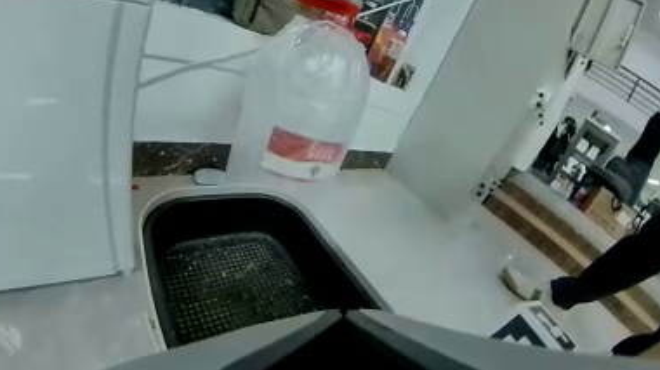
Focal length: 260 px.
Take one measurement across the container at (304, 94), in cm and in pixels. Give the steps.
Real size ~ 24.2 cm
Opposite edges: (243, 94), (358, 119)
Size in the image = sqrt((358 - 243)**2 + (119 - 94)**2) = 118 px
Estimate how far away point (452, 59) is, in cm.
106.4
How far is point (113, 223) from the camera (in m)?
0.274
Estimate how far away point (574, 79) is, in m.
1.356
